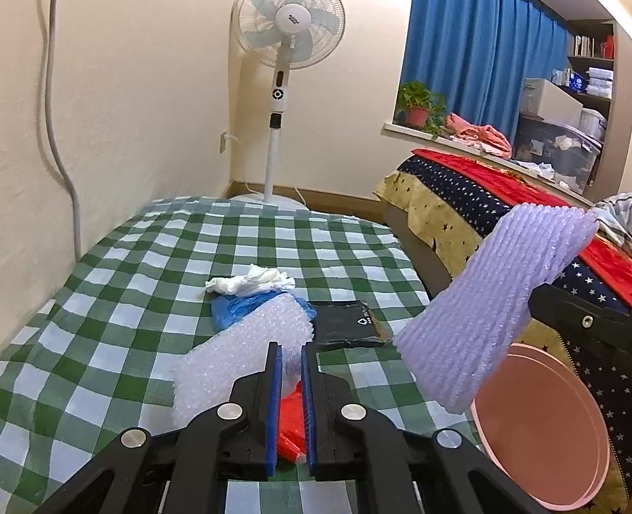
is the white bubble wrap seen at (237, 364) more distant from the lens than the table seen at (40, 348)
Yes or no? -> No.
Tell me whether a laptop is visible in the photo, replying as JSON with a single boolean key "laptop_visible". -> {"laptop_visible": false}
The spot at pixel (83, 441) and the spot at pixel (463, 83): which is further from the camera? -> The spot at pixel (463, 83).
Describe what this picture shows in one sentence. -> Dark robotic grippers reach over a green-and-white checkered surface holding bubble wrap and crumpled plastic packaging, with a pink bin to the right and a standing fan, a blue curtain and a potted plant in the background.
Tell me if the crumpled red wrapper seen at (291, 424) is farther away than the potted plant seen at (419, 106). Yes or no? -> No.
